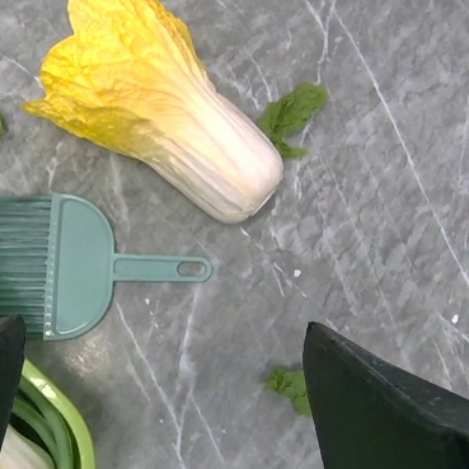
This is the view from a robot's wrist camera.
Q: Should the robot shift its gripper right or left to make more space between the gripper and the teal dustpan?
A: Right
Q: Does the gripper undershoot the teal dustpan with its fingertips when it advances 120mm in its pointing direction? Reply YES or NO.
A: YES
